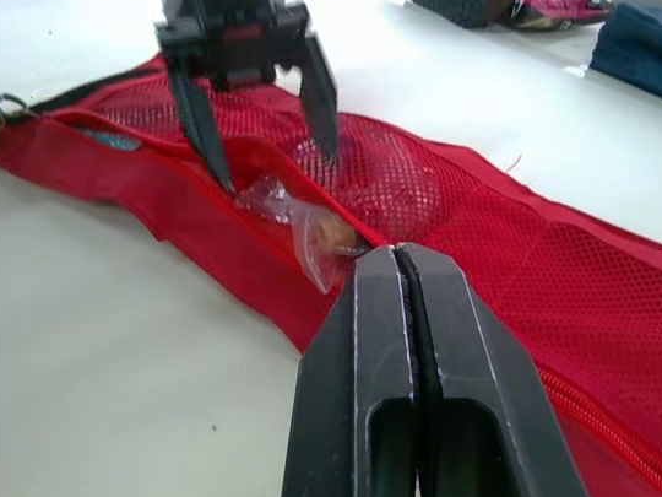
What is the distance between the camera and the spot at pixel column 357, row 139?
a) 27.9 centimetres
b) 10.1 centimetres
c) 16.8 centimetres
a
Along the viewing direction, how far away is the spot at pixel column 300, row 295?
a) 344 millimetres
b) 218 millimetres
b
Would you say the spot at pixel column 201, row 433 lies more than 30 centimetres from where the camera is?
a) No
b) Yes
a
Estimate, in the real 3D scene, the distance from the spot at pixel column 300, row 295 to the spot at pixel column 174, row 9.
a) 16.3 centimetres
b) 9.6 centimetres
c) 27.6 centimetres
a
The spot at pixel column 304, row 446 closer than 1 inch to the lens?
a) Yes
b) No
b
